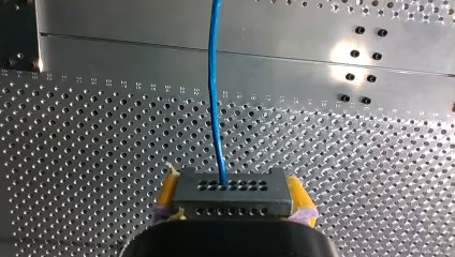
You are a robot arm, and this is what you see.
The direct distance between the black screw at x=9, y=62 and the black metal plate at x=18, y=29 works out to 1.8 inches.
